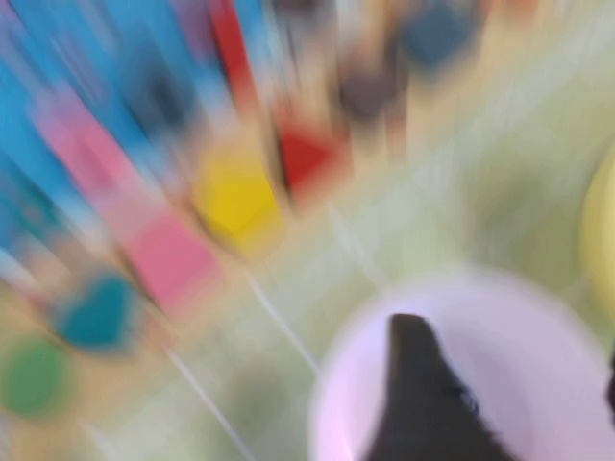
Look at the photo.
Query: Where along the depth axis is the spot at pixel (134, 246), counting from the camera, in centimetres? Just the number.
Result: 25.6
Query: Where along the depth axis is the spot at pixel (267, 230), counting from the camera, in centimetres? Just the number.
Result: 26.7
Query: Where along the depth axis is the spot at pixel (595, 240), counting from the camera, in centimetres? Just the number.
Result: 26.0
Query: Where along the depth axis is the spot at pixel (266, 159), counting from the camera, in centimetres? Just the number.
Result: 26.8
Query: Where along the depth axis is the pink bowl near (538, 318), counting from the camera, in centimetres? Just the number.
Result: 25.3
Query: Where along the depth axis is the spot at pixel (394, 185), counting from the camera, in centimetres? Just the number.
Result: 26.9
